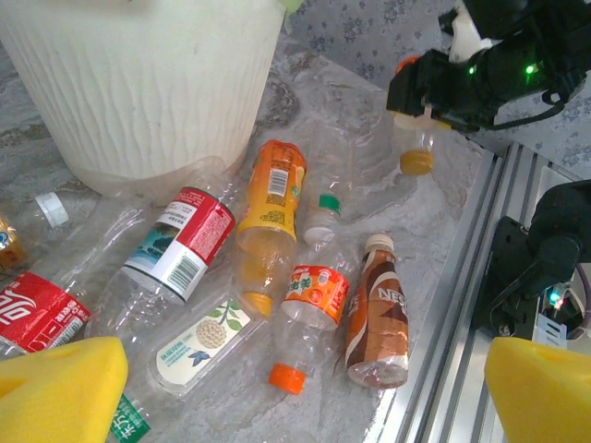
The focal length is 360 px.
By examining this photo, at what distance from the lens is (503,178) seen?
595mm

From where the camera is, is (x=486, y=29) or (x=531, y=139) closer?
(x=486, y=29)

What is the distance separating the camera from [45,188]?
38.3cm

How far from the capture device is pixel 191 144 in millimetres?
335

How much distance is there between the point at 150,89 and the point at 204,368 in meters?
0.213

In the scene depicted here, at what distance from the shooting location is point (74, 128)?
30.9 cm

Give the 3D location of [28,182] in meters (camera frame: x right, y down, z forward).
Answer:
(-0.290, -0.042, 0.382)

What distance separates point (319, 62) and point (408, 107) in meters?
0.300

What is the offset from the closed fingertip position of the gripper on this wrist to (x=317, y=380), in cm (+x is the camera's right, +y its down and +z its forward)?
(1.5, 11.5, 24.9)

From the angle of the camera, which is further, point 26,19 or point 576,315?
point 576,315

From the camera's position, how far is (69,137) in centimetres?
32.5

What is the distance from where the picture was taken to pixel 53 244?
13.70 inches

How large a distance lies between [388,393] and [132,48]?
14.29 inches

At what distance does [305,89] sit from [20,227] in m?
0.436

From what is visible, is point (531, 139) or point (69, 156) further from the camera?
point (531, 139)

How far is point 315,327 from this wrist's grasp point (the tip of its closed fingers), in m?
0.234

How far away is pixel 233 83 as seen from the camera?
0.992ft

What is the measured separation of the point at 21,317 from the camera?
255 millimetres

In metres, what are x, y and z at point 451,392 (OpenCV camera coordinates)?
(0.155, 0.175, 0.368)

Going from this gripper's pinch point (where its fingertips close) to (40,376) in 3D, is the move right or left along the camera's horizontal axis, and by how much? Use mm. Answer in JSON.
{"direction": "left", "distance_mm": 51}

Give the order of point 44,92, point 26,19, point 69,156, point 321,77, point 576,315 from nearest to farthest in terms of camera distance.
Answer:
1. point 26,19
2. point 44,92
3. point 69,156
4. point 576,315
5. point 321,77

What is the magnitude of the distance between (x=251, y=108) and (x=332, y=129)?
0.212 meters

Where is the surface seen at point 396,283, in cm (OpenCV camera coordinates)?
(9.7, 6.2, 36.5)

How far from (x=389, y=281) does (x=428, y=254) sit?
0.421ft

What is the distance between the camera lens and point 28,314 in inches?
10.14

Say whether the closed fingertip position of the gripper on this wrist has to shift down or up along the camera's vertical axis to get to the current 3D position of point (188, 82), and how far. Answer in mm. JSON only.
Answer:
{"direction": "up", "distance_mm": 141}

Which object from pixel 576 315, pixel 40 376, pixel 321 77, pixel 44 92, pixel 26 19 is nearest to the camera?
pixel 40 376
